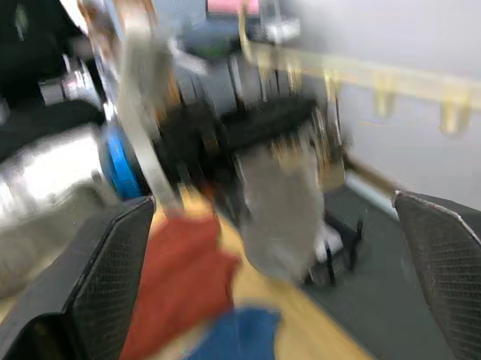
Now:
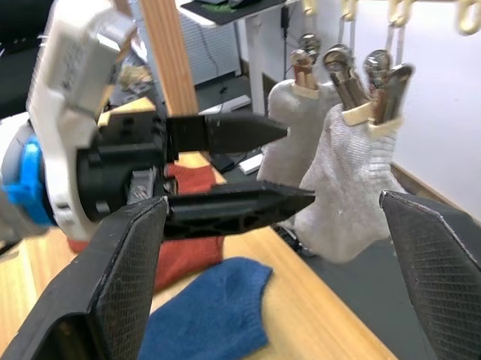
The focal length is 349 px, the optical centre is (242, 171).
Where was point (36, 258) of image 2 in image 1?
hidden
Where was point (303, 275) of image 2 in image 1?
[313, 316]
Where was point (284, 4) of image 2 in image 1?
[272, 42]
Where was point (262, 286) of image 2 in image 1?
[274, 332]
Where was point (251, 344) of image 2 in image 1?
out of view
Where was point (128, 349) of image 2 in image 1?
on the gripper
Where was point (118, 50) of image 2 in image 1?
moved
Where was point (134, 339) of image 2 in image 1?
on the gripper
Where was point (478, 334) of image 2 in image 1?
on the gripper
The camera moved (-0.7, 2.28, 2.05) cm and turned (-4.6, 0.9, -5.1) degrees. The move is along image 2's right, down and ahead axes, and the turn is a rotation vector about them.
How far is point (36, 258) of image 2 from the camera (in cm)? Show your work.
In image 1: hidden, so can't triangulate
Estimated depth ≈ 42.7 cm
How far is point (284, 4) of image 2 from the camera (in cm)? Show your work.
In image 1: (272, 42)
Lens distortion: small
Without the rotation = (272, 42) rotated by (4.6, -0.9, 5.1) degrees = (280, 12)
Shift in y = 12 - 4 = 8 px, too small to triangulate
Estimated depth ≈ 103.0 cm
